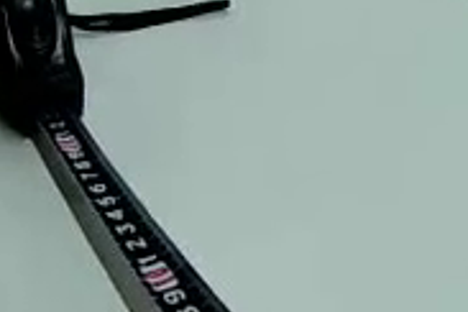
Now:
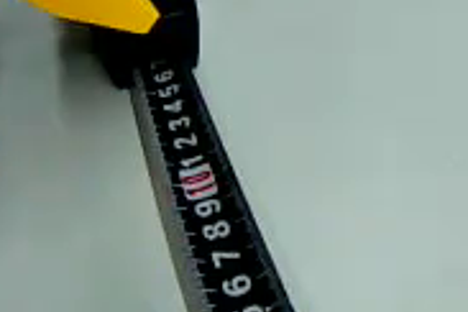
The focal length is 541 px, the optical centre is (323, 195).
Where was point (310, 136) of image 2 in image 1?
[166, 149]
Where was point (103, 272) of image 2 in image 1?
[24, 251]
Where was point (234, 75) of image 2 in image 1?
[105, 115]
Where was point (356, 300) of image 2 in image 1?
[211, 244]
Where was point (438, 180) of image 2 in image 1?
[262, 166]
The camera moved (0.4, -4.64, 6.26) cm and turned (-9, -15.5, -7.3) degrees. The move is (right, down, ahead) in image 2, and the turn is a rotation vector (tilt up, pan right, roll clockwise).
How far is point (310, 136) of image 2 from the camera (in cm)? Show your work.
In image 1: (166, 149)
Lens distortion: too large to triangulate
Depth ≈ 19.1 cm
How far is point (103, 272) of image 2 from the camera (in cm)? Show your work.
In image 1: (24, 251)
Lens distortion: too large to triangulate
Depth ≈ 15.8 cm
